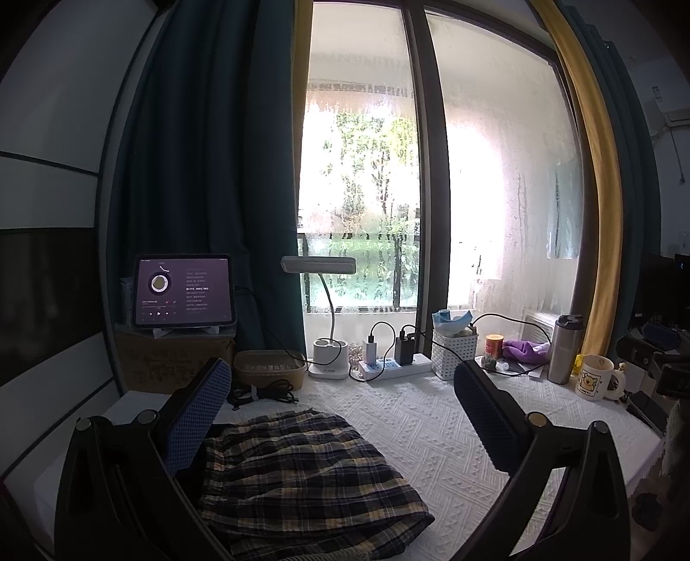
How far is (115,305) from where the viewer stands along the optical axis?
0.46 metres

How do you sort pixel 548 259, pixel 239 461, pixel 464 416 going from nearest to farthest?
pixel 239 461 → pixel 464 416 → pixel 548 259

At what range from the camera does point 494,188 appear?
28.03 inches

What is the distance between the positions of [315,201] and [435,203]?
1.109 feet

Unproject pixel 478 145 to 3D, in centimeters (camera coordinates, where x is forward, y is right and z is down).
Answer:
(68.2, 44.0, -44.0)

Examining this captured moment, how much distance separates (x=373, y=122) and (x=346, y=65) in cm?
23.1

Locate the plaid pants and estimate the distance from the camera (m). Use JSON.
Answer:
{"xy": [302, 479], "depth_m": 0.252}

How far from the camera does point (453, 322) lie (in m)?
0.59

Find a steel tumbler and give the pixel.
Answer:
(565,350)

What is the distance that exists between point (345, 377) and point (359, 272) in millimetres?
294

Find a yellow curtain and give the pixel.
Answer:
[600, 173]

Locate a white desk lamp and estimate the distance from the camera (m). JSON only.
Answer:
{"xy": [329, 353], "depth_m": 0.673}

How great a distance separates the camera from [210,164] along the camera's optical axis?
0.52 metres

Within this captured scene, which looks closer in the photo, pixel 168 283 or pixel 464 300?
pixel 168 283

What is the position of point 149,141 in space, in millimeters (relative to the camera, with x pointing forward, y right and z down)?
(497, -513, -381)

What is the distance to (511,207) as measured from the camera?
28.66 inches

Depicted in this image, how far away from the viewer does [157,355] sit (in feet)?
1.52

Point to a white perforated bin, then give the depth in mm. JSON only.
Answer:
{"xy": [446, 363], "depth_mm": 605}

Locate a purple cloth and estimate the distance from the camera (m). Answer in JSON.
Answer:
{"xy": [526, 348], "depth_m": 0.586}

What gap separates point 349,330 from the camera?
2.508ft

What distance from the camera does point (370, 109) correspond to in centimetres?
66.7

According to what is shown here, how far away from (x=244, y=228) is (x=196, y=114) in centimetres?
34.0

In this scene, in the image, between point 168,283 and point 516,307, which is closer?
point 168,283
